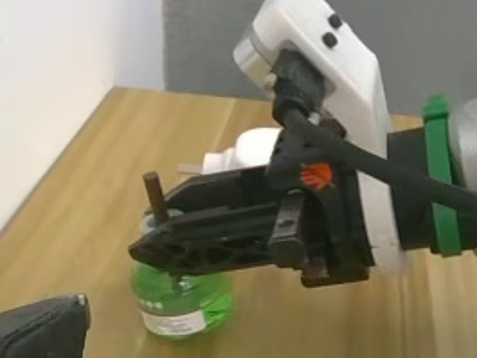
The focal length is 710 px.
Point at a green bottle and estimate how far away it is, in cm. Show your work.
Pixel: (182, 306)
Endpoints: (138, 298), (229, 310)
Span in the image = sqrt((229 - 138)^2 + (310 - 298)^2) = 92 px
Real span ≈ 4.4 cm
Depth = focal length * real span / span in the image = 710 * 4.4 / 92 = 34.0 cm
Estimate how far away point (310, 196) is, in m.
0.267
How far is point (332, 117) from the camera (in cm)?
25.2
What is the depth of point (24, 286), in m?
0.368
